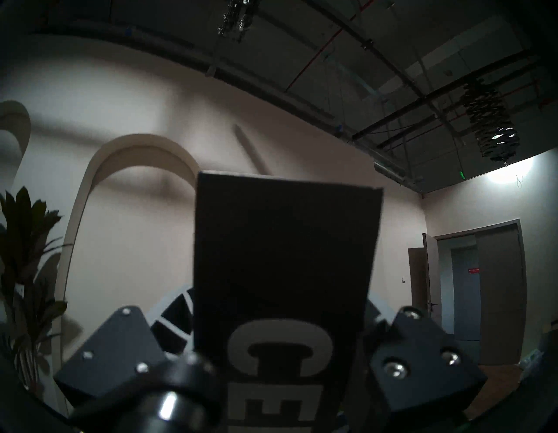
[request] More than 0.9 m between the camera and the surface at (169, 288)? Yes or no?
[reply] yes
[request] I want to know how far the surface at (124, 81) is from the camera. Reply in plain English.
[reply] I'd estimate 1.41 m.
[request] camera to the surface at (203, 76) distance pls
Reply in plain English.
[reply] The depth is 1.79 m.
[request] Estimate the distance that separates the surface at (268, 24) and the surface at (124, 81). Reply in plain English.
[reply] Somewhere around 2.56 m.
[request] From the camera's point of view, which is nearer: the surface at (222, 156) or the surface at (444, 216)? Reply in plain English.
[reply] The surface at (222, 156), by the look of it.
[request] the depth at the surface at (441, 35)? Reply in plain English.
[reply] About 2.48 m.
